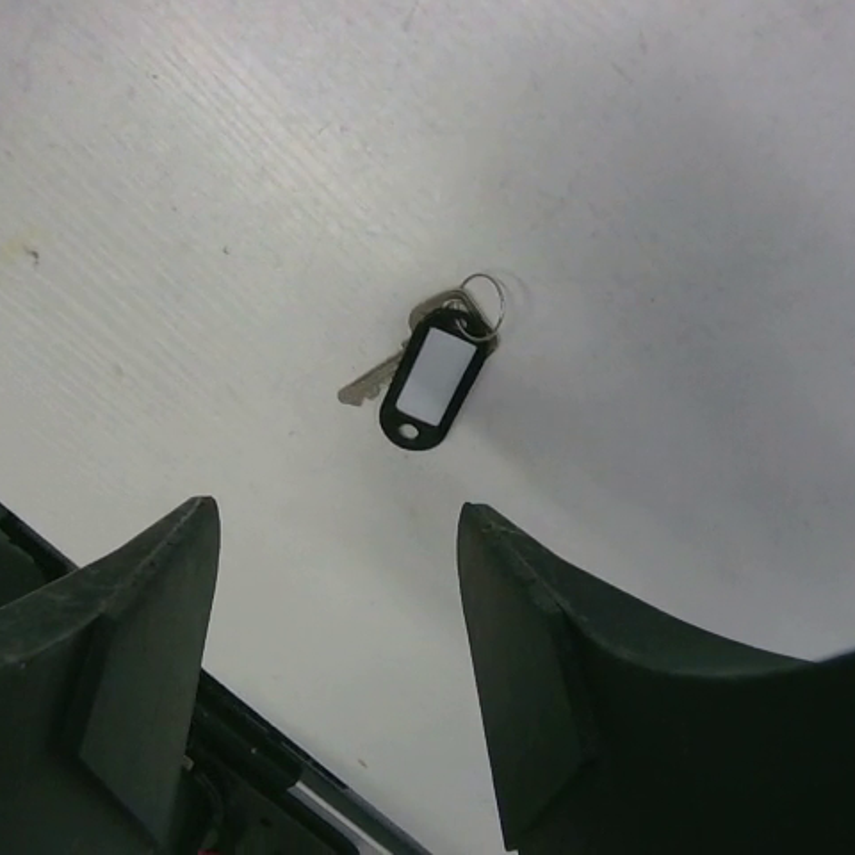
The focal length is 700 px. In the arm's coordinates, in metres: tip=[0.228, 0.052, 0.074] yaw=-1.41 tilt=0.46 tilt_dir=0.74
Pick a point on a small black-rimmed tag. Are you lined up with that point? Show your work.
Small black-rimmed tag: at (444, 360)
Where the gripper would land: (401, 379)
Gap right in the image ~ 0.012 m
Gap up in the image ~ 0.008 m
Image right, in the arm's axes = (cos(yaw), sin(yaw)) = (cos(-1.41), sin(-1.41)) = (0.160, -0.987)
Image up, in the arm's axes = (-sin(yaw), cos(yaw)) = (0.987, 0.160)
Move = gap right * image right + gap up * image up = 0.012 * (0.160, -0.987) + 0.008 * (0.987, 0.160) = (0.010, -0.011) m
New position = tip + move = (0.228, 0.052) + (0.010, -0.011) = (0.238, 0.041) m
Length of the move = sqrt(0.010**2 + (-0.011)**2) = 0.015 m
Lined up (within 0.02 m)? 0.015 < 0.02, so yes
